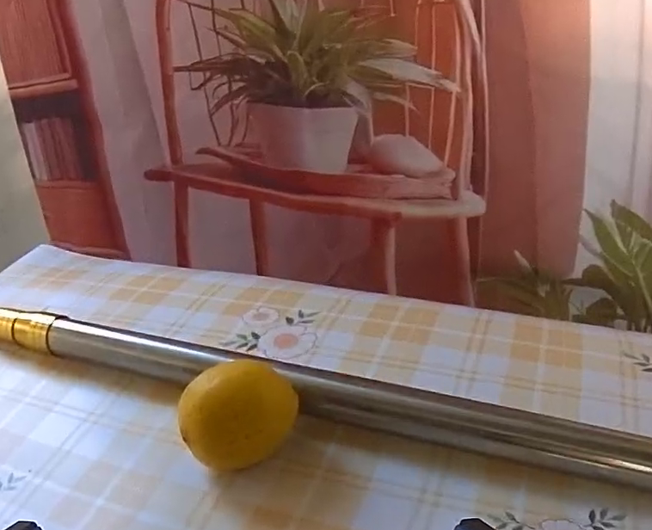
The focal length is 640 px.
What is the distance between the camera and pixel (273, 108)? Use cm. 76 centimeters
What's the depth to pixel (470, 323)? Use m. 0.44 meters
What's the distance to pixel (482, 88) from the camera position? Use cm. 65 centimeters
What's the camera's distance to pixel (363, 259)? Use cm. 81 centimeters
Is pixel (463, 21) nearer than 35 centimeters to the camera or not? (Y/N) N
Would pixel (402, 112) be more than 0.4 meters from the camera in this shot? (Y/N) Y
